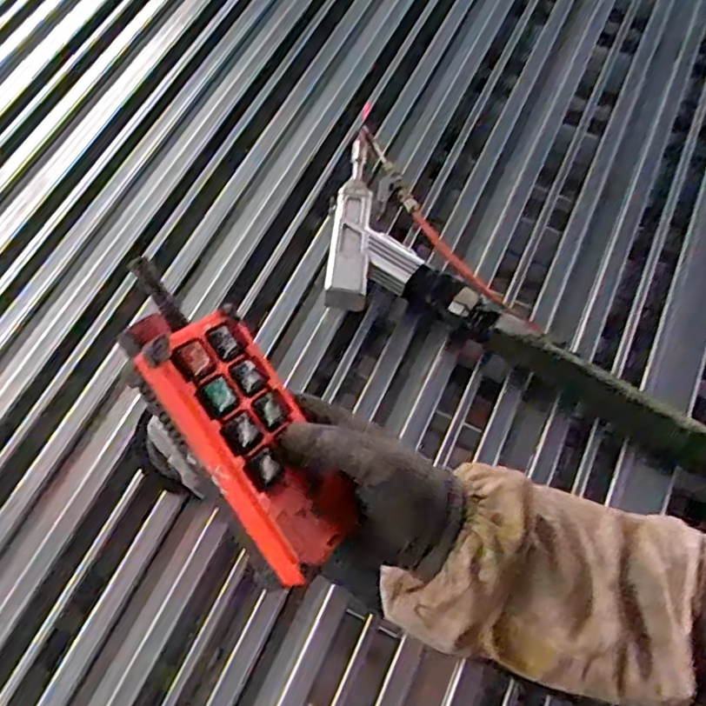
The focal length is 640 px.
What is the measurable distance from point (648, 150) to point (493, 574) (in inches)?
18.49

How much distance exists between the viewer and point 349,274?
0.612 m

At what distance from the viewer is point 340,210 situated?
2.147 ft

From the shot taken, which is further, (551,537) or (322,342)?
(322,342)

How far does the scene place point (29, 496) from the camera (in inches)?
23.03

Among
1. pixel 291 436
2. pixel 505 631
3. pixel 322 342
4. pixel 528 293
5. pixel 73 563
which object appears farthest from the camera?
pixel 528 293

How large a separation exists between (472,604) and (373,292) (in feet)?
1.140

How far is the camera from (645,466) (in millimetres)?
582

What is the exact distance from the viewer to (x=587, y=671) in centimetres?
40.5

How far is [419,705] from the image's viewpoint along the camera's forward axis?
57.2 cm

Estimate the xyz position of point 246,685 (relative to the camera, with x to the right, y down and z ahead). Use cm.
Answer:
(-9.0, 28.1, 54.0)

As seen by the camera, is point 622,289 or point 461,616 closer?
point 461,616

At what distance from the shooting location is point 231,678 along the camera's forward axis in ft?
1.770

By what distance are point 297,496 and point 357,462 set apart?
0.040m

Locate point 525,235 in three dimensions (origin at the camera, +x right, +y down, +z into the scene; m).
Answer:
(0.224, -0.153, 0.830)

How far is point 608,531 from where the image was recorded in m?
0.419

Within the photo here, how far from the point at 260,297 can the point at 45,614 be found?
1.558 feet

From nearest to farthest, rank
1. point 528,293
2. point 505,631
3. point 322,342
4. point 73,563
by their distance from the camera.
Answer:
1. point 505,631
2. point 73,563
3. point 322,342
4. point 528,293

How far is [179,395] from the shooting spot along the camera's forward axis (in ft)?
1.146

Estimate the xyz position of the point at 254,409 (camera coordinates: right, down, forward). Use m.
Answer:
(-0.058, 0.033, 0.379)

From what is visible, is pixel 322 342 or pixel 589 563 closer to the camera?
pixel 589 563

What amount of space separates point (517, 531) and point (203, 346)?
0.215m

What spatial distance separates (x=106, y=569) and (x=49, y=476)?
0.099m
